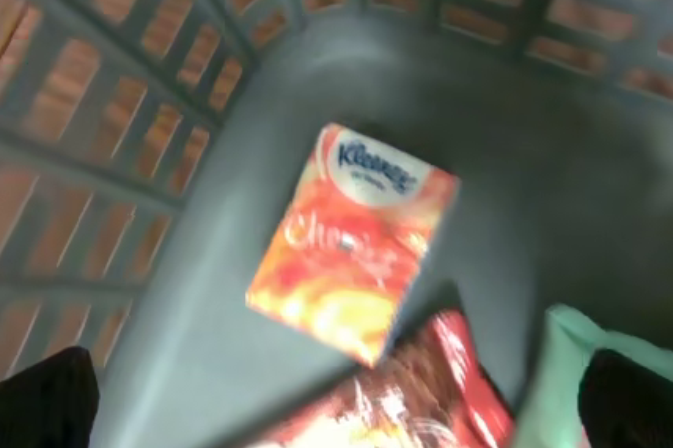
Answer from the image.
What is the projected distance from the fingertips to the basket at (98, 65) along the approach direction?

approx. 7 cm

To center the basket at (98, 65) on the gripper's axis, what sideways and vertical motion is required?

6 cm to the left and 4 cm up

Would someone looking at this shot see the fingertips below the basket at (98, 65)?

yes

